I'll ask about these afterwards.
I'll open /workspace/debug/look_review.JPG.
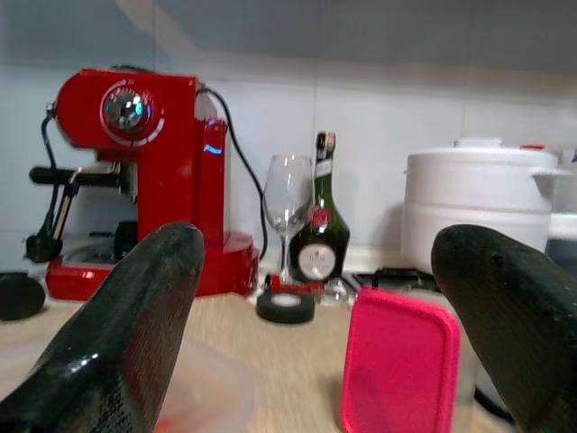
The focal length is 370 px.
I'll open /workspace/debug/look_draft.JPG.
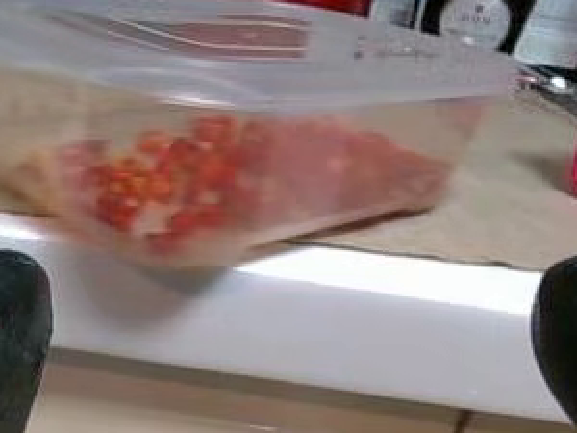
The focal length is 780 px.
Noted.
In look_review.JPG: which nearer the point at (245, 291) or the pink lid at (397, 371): pink lid at (397, 371)
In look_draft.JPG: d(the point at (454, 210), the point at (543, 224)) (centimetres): 4
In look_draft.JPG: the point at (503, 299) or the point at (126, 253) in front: point at (126, 253)
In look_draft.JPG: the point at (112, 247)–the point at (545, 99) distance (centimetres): 47
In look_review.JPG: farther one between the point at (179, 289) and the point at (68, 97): point at (68, 97)
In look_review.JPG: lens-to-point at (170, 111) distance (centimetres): 45
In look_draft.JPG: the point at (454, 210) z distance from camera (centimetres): 31
